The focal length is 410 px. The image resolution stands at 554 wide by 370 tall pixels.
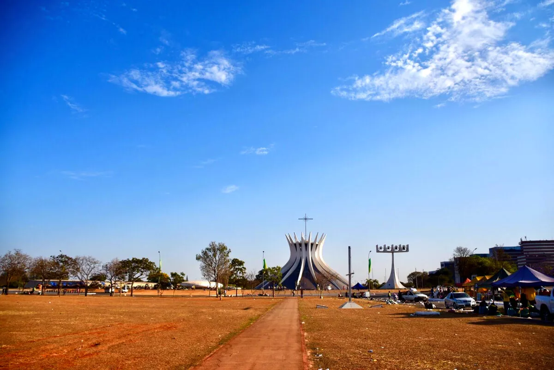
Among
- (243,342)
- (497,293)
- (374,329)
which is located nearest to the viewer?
(243,342)

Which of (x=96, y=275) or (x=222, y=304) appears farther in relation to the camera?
(x=96, y=275)

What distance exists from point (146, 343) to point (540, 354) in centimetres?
1103

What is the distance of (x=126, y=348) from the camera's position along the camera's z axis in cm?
1152

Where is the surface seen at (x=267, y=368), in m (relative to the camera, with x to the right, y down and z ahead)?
(-0.20, 4.14, 9.16)

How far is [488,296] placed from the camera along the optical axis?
4253 cm

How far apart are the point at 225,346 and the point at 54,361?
4604 millimetres

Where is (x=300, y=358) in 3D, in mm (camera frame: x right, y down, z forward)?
(612, 4448, 10422)

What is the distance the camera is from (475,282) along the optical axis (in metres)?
42.9

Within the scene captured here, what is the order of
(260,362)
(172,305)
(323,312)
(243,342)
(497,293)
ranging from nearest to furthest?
1. (260,362)
2. (243,342)
3. (323,312)
4. (172,305)
5. (497,293)

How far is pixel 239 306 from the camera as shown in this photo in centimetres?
3578

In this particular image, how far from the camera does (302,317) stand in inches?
914

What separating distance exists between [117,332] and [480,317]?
18150 mm

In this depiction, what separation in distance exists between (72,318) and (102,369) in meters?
13.4

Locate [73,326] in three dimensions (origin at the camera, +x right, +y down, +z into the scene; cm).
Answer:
(-853, 592, 1700)

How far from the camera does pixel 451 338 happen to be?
13.6 meters

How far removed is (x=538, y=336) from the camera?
13.7 metres

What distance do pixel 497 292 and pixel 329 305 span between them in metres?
22.1

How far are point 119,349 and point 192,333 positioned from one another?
13.6 feet

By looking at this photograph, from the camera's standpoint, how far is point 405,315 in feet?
79.9

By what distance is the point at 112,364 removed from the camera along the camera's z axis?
9414 millimetres

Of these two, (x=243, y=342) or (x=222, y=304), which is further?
(x=222, y=304)

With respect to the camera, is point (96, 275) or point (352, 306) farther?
point (96, 275)
